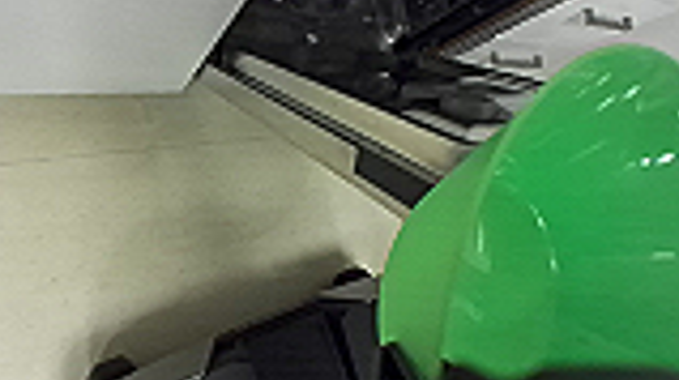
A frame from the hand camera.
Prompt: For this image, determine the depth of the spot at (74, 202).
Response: Looks like 30.3 in.

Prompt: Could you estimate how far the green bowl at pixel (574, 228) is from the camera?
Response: The green bowl at pixel (574, 228) sits about 7.6 in away.

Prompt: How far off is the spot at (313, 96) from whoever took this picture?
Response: 18.4 in from the camera.

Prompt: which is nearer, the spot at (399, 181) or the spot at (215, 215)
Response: The spot at (399, 181) is closer.

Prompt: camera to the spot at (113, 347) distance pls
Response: I'd estimate 30.0 in.

